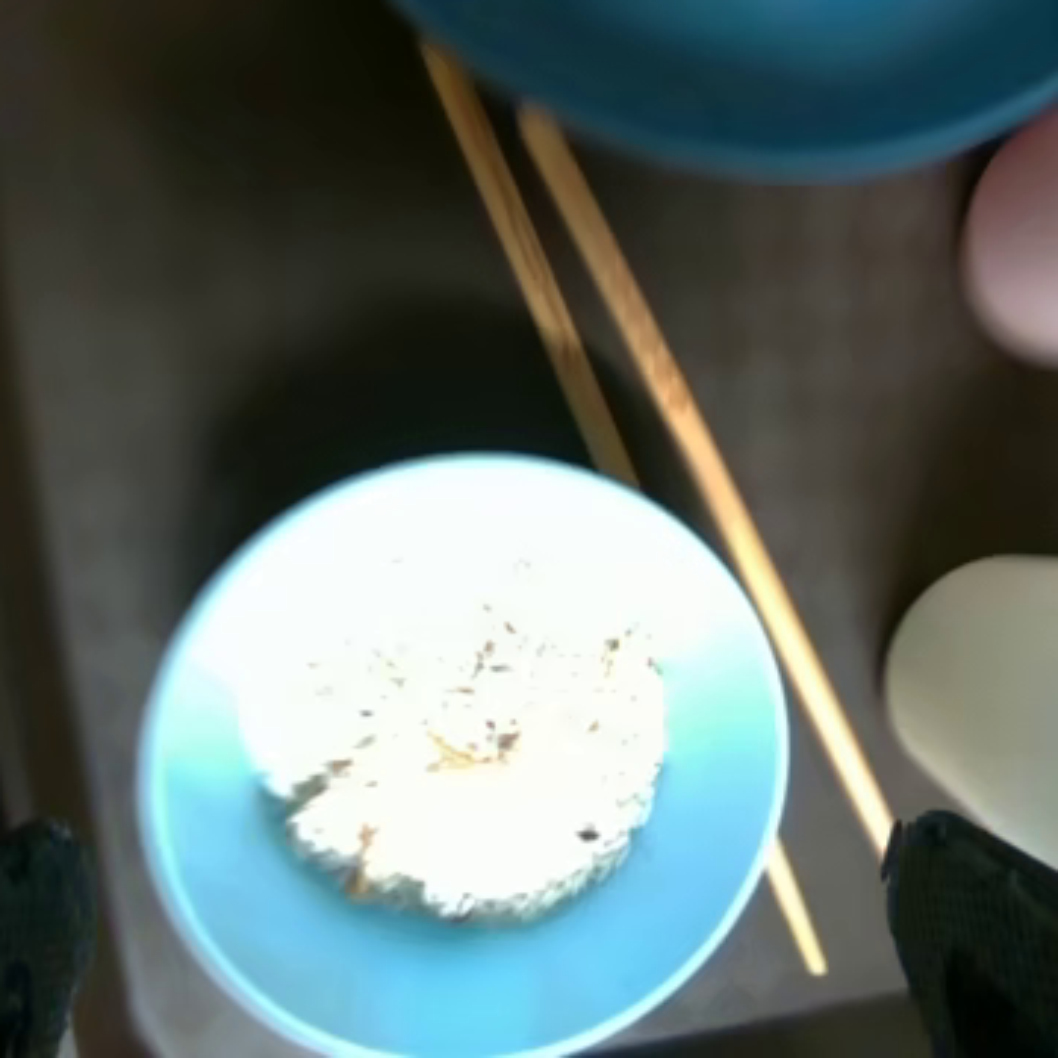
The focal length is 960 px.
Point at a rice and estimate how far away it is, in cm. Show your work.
Location: (464, 764)
Edge pixels: (291, 837), (662, 686)
Apparent span = √((662 - 291)² + (837 - 686)²) = 401 px
Actual span ≈ 9.1 cm
Depth = focal length × actual span / apparent span = 960 × 9.1 / 401 = 21.8 cm
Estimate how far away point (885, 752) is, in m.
0.24
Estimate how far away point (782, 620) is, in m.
0.23
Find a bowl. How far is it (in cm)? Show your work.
Location: (366, 979)
Edge pixels: (139, 754), (785, 754)
Apparent span = 785 - 139 = 646 px
Actual span ≈ 12.6 cm
Depth = focal length × actual span / apparent span = 960 × 12.6 / 646 = 18.7 cm
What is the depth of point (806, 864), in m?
0.24
